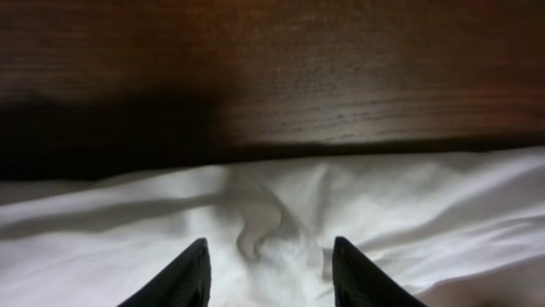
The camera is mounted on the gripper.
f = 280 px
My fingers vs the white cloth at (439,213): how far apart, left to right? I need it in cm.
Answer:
I'd say 9.9cm right.
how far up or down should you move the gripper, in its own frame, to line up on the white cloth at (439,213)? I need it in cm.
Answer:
Go 3.1cm down.
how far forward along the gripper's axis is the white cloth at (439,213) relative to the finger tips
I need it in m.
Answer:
0.060m forward.
